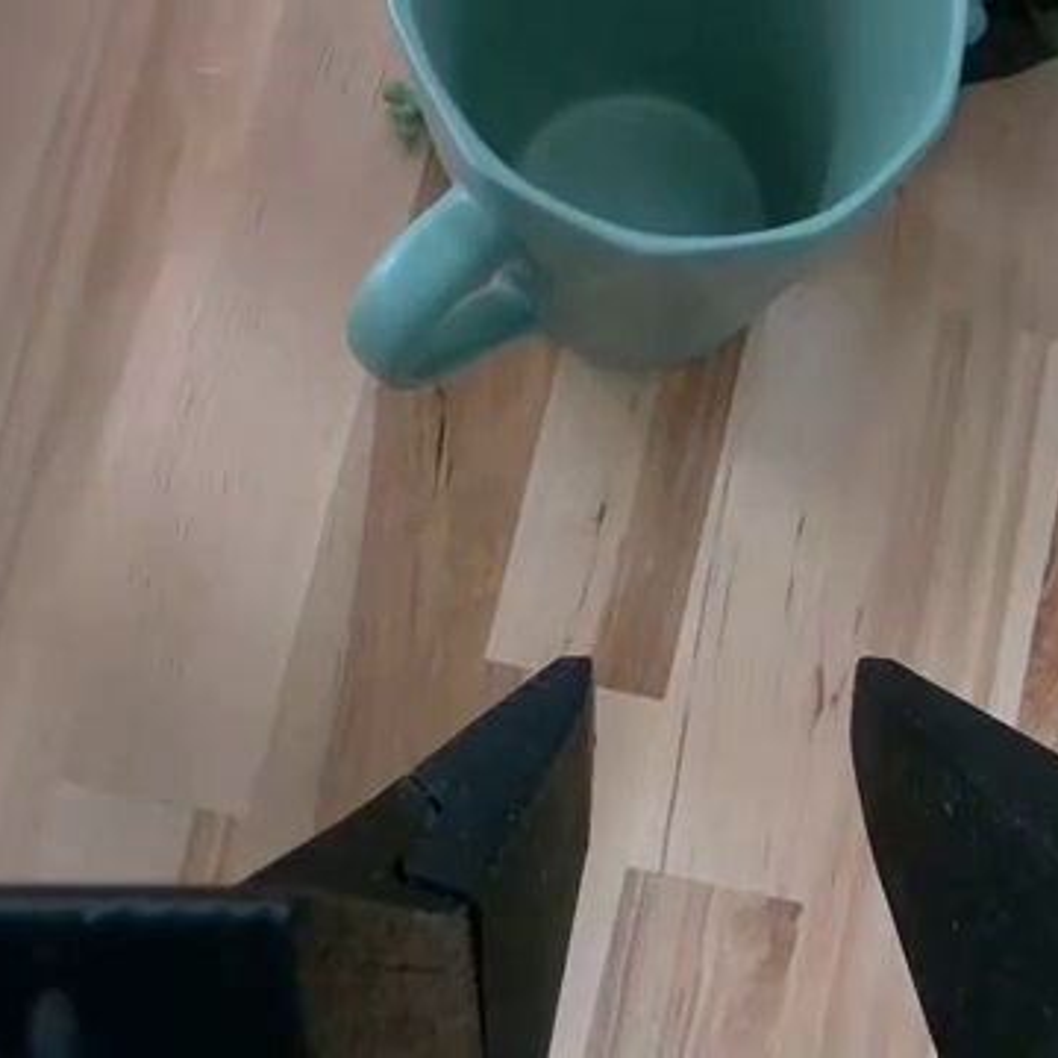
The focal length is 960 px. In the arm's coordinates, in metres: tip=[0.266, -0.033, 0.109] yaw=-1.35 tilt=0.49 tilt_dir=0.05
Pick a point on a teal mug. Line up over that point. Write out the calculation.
Teal mug: at (642, 163)
Where the gripper would land: (650, 685)
Gap right in the picture ≈ -0.002 m
Gap up in the picture ≈ 0.129 m
Picture right, in the arm's axes = (cos(yaw), sin(yaw)) = (cos(-1.35), sin(-1.35)) = (0.219, -0.976)
Picture up, in the arm's axes = (-sin(yaw), cos(yaw)) = (0.976, 0.219)
Move = gap right × picture right + gap up × picture up = -0.002 × (0.219, -0.976) + 0.129 × (0.976, 0.219) = (0.125, 0.030) m
Target = tip + move = (0.266, -0.033) + (0.125, 0.030) = (0.391, -0.003) m
Distance to move = √(0.125² + 0.030²) = 0.129 m
Lined up already (within 0.02 m)? 0.129 ≥ 0.02, so no
